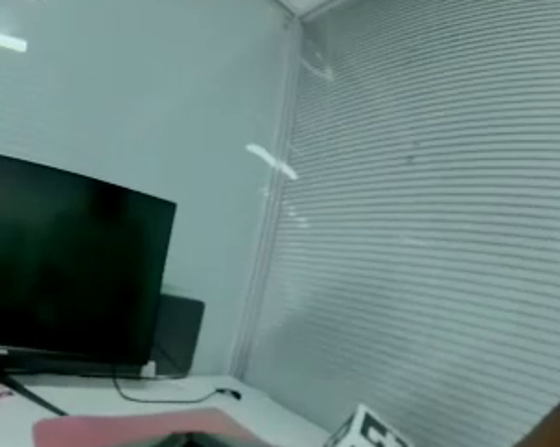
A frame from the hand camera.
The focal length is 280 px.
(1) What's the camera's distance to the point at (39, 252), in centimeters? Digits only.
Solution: 38
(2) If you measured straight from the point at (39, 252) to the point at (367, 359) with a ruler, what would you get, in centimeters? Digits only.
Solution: 84
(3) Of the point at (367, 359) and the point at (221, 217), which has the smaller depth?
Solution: point at (367, 359)
